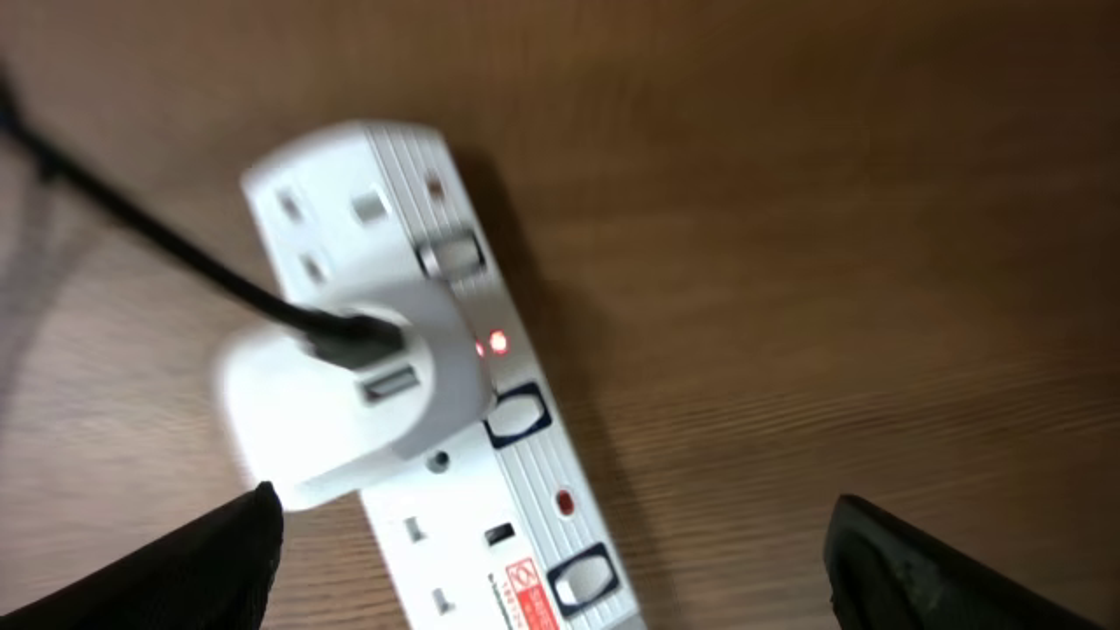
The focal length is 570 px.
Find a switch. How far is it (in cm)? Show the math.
Location: (452, 254)
Edges: (423, 266), (481, 251)
Apparent span = √((481 - 423)² + (266 - 251)²) = 60 px
True span ≈ 1.9 cm
Distance from the camera = focal length × true span / apparent span = 570 × 1.9 / 60 = 18.1 cm
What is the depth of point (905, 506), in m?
0.194
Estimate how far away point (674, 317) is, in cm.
20.2
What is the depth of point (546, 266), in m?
0.204
